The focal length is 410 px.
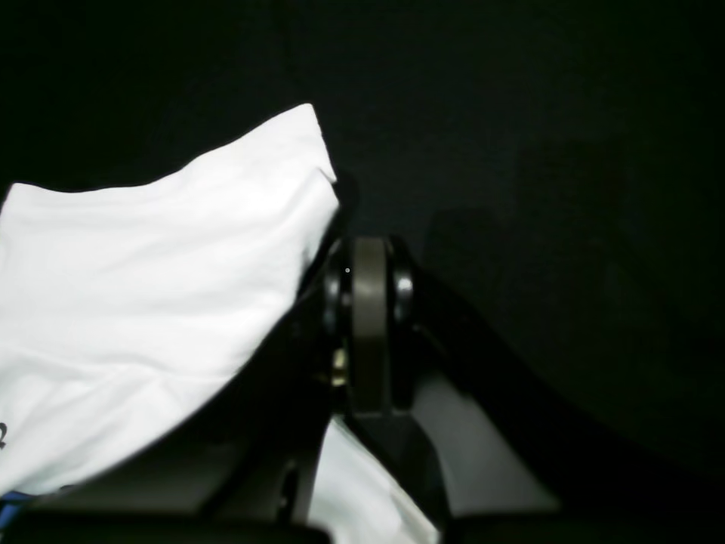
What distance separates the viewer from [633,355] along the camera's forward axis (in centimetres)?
17.5

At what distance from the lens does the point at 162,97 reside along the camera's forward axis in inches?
9.82

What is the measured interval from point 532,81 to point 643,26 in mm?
58

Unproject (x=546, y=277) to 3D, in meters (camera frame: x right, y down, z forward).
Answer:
(0.086, 0.003, 0.190)

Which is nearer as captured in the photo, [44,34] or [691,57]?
[691,57]

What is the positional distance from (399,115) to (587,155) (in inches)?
3.73

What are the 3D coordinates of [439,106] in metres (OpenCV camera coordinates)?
(0.040, -0.086, 0.213)

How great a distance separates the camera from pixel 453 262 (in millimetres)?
200

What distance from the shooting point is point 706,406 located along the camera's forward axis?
0.164 m

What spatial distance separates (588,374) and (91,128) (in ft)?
1.005

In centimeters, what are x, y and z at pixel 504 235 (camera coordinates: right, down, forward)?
(6.8, -1.8, 19.7)

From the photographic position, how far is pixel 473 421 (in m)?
0.061

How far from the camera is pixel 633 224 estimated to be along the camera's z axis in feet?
0.600

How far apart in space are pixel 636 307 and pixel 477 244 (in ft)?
0.244

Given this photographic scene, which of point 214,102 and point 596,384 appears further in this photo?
point 214,102

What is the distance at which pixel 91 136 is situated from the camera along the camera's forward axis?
256mm

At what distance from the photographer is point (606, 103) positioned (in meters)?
0.195

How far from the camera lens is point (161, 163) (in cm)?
24.3

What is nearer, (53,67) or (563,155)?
(563,155)

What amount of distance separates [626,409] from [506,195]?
4.28 inches

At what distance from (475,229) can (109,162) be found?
0.710ft
